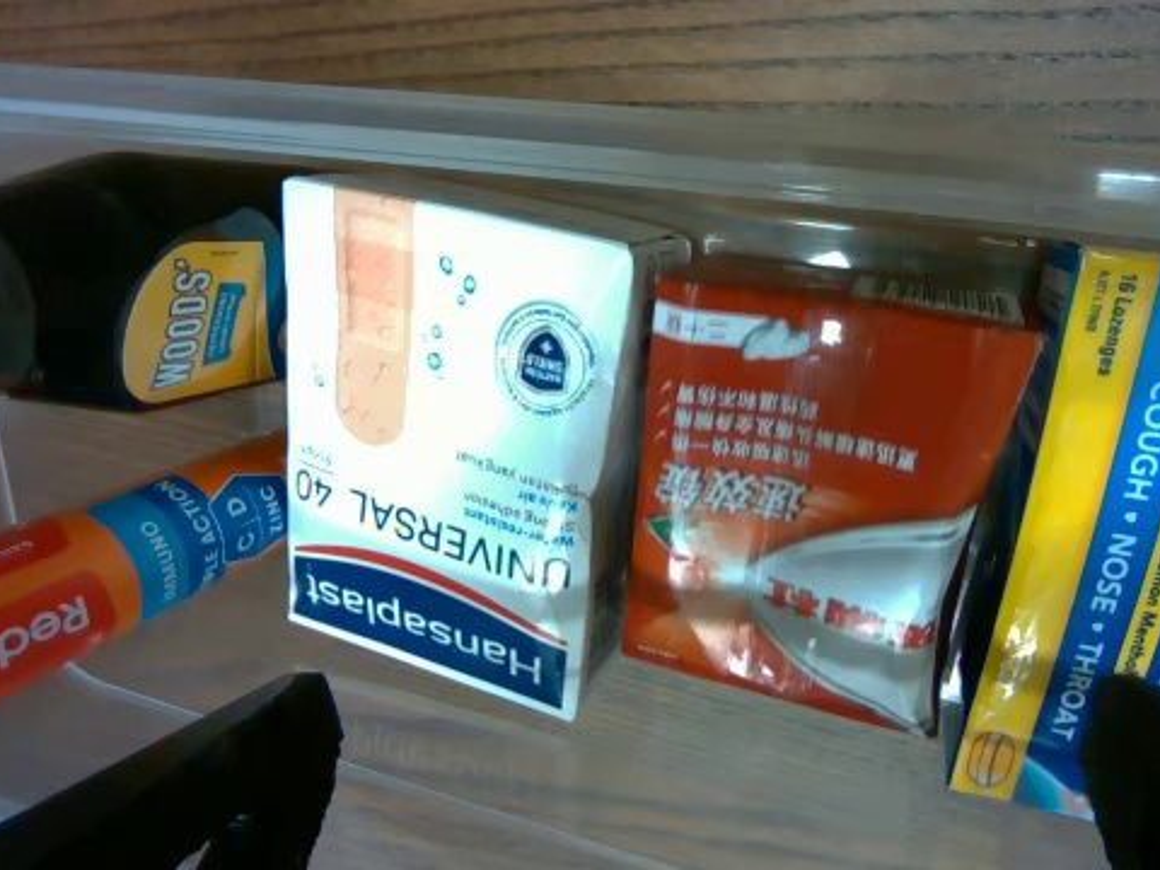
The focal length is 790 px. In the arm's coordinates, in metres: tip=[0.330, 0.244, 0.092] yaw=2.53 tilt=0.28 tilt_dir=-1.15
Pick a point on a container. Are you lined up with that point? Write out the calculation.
Container: at (697, 774)
Going straight down, the gripper lands at: (773, 531)
Gap right in the picture ≈ -0.025 m
Gap up in the picture ≈ -0.095 m
Picture right, in the arm's axes = (cos(yaw), sin(yaw)) = (cos(2.53), sin(2.53)) = (-0.819, 0.574)
Picture up, in the arm's axes = (-sin(yaw), cos(yaw)) = (-0.574, -0.819)
Move = gap right * picture right + gap up * picture up = -0.025 * (-0.819, 0.574) + (-0.095) * (-0.574, -0.819) = (0.075, 0.063) m
Goal = tip + move = (0.330, 0.244) + (0.075, 0.063) = (0.405, 0.307) m
Length of the move = sqrt(0.075^2 + 0.063^2) = 0.098 m
Lined up (within 0.02 m)? 0.098 >= 0.02, so no
